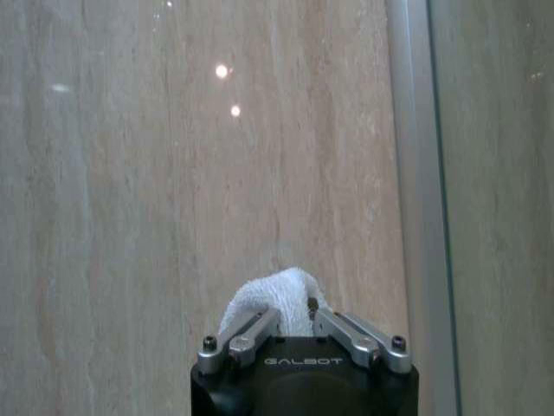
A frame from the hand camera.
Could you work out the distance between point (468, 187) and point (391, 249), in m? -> 0.10 meters
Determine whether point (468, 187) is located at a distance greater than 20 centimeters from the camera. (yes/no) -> Yes
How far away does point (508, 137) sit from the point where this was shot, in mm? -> 313 millimeters
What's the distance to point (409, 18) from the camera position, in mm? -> 285 millimeters
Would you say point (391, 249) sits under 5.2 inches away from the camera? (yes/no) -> No
